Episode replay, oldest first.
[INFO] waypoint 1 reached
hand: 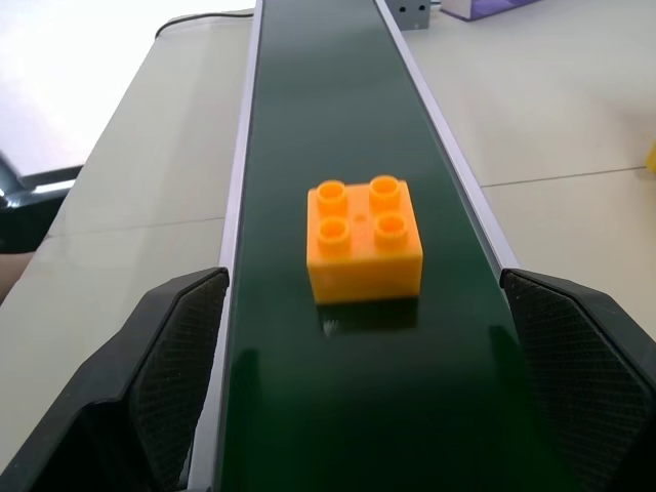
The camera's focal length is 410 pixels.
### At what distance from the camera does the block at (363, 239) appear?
About 104 millimeters.

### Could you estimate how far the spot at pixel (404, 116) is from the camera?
About 180 millimeters.

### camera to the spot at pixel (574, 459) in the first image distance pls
About 70 millimeters.

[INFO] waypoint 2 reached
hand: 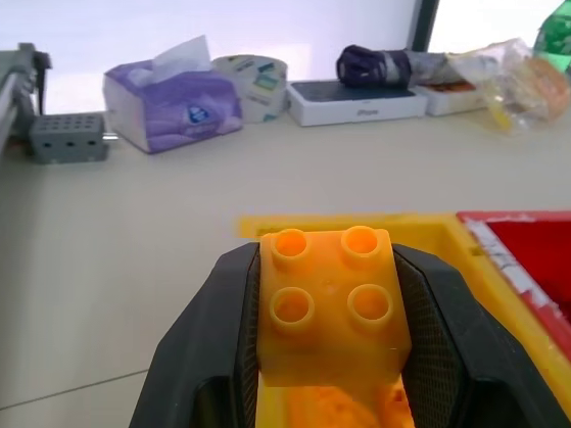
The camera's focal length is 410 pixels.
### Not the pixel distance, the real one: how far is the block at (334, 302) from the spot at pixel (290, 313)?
About 9 millimeters.

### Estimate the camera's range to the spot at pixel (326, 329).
About 80 millimeters.

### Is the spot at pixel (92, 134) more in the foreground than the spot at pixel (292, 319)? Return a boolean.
False

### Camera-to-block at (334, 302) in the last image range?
About 83 millimeters.

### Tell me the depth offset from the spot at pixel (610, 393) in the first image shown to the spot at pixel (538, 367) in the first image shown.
About 22 millimeters.

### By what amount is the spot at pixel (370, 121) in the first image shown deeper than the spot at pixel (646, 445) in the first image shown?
About 122 millimeters.

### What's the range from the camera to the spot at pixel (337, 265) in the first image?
About 101 millimeters.

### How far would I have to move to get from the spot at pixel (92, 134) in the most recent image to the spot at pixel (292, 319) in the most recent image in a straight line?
About 374 millimeters.

